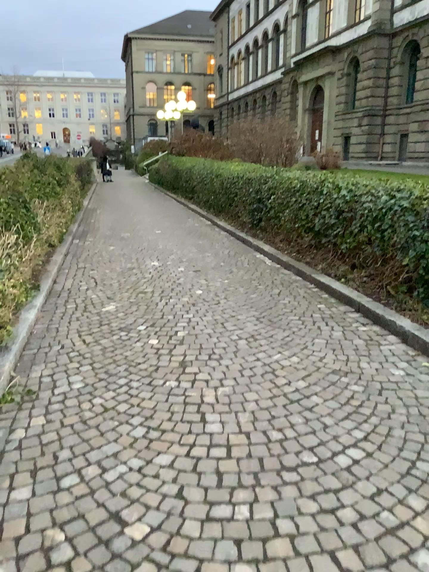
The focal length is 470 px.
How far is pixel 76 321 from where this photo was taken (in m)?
4.33

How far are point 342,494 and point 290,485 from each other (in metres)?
0.23

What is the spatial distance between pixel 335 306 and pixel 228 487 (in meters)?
2.87

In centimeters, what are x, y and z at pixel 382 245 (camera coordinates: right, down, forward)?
(171, -34, 478)

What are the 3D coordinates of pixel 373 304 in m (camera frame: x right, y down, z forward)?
(1.51, 0.23, 4.47)

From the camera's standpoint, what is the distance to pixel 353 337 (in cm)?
390

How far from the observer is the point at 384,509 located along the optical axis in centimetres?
200

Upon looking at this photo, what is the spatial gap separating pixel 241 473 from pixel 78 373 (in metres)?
1.55

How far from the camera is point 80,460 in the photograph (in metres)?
2.34

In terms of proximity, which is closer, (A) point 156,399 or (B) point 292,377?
(A) point 156,399

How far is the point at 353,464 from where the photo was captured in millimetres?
2285

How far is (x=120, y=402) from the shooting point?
290 cm

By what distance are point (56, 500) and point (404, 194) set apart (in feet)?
13.6

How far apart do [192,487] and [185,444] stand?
1.10ft

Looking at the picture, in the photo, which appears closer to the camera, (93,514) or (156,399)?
(93,514)

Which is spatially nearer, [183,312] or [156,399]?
[156,399]

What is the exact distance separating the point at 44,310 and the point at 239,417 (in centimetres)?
273

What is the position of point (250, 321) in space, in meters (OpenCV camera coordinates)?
(0.33, 0.38, 4.28)

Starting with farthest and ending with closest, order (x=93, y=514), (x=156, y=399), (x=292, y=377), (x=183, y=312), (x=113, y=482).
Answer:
(x=183, y=312) > (x=292, y=377) > (x=156, y=399) > (x=113, y=482) > (x=93, y=514)

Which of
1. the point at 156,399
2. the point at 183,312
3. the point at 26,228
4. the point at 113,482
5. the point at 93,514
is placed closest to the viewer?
the point at 93,514

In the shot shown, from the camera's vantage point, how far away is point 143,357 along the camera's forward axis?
3539 mm

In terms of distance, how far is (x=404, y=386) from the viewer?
3074 mm

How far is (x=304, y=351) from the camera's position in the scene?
12.0 feet
